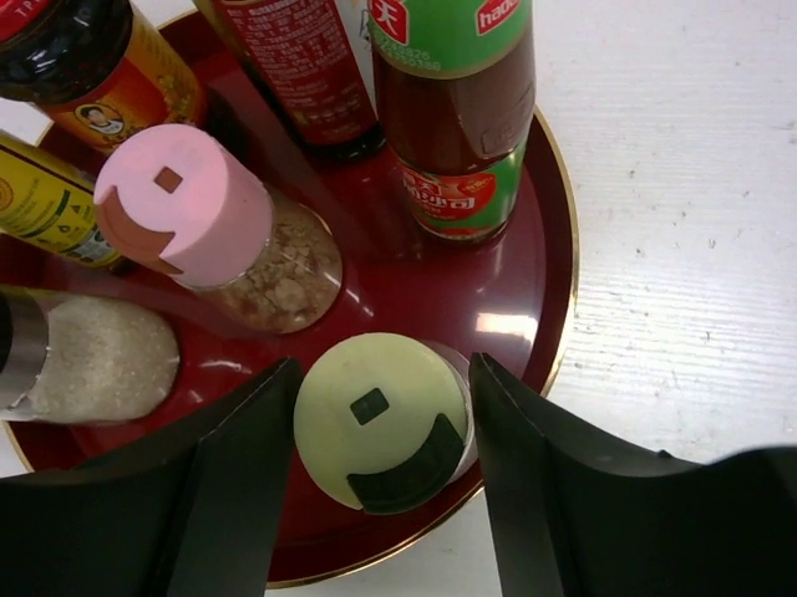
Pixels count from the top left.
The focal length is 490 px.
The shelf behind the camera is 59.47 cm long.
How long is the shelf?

59.47 cm

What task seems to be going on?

Picking up or placing a seasoning shaker

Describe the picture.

A dark gripper holds a shaker with a pale yellow-green lid over a round dark-red tray of sauce bottles and seasoning containers on a whitish surface.

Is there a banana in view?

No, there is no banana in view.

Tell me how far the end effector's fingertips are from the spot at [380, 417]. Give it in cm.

2.5 centimeters.

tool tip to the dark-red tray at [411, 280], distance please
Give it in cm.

10.1 centimeters.

